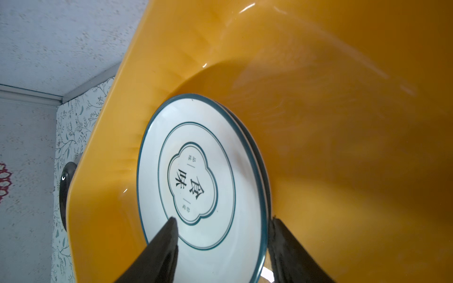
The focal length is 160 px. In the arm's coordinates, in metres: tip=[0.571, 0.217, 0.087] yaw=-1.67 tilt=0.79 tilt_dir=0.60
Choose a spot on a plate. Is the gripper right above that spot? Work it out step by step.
Plate: at (203, 183)
Where the gripper would land: (242, 214)
Offset right in the picture: about -0.042 m
Offset up in the picture: about 0.018 m
Picture right, in the arm's axes = (cos(yaw), sin(yaw)) = (cos(-1.67), sin(-1.67)) = (-0.099, -0.995)
Picture up, in the arm's axes = (-sin(yaw), cos(yaw)) = (0.995, -0.099)
Move = offset right * picture right + offset up * picture up = -0.042 * (-0.099, -0.995) + 0.018 * (0.995, -0.099) = (0.022, 0.040) m
New position = tip + move = (0.571, 0.217) + (0.022, 0.040) = (0.593, 0.257) m
Distance to move = sqrt(0.022^2 + 0.040^2) = 0.046 m
Lined up (within 0.02 m)? 0.046 >= 0.02, so no
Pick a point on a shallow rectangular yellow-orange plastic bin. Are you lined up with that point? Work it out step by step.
Shallow rectangular yellow-orange plastic bin: at (331, 75)
Where the gripper would land: (242, 214)
Offset right in the picture: about 0.061 m
Offset up in the picture: about 0.094 m
Picture right, in the arm's axes = (cos(yaw), sin(yaw)) = (cos(-1.67), sin(-1.67)) = (-0.099, -0.995)
Picture up, in the arm's axes = (-sin(yaw), cos(yaw)) = (0.995, -0.099)
Move = offset right * picture right + offset up * picture up = 0.061 * (-0.099, -0.995) + 0.094 * (0.995, -0.099) = (0.087, -0.070) m
New position = tip + move = (0.571, 0.217) + (0.087, -0.070) = (0.658, 0.147) m
Distance to move = sqrt(0.087^2 + (-0.070)^2) = 0.112 m
Lined up (within 0.02 m)? 0.112 >= 0.02, so no
